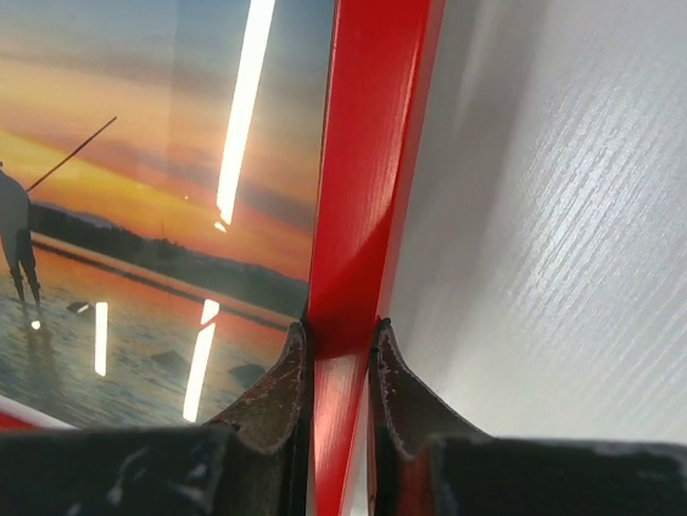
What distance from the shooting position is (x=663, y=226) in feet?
0.440

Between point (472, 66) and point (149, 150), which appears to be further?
point (149, 150)

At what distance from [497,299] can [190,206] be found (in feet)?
0.374

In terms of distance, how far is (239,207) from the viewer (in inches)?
6.71

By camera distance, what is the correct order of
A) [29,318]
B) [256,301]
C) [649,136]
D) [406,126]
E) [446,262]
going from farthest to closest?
1. [29,318]
2. [256,301]
3. [446,262]
4. [649,136]
5. [406,126]

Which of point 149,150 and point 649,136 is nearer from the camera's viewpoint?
point 649,136

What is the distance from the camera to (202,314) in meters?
0.198

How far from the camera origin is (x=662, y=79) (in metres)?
0.120

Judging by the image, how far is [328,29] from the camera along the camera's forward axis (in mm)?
136

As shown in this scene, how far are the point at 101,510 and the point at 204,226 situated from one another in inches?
6.10

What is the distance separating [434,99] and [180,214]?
0.328ft

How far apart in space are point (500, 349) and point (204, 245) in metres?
0.116

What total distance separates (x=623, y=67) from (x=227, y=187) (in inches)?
4.91

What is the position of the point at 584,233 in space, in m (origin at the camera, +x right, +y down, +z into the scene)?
(0.073, -0.007, 0.142)

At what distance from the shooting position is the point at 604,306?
149 mm

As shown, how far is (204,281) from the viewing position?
0.190m

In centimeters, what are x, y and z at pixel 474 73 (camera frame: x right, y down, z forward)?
(3.7, -5.1, 13.3)

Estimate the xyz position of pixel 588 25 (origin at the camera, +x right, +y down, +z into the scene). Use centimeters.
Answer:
(6.3, -5.9, 12.0)

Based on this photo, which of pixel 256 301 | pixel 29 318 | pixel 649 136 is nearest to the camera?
pixel 649 136

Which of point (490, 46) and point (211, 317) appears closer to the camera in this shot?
point (490, 46)

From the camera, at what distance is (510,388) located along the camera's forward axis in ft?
0.567

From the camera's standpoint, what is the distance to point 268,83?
0.148 meters

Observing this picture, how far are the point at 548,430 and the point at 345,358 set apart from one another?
10.6cm
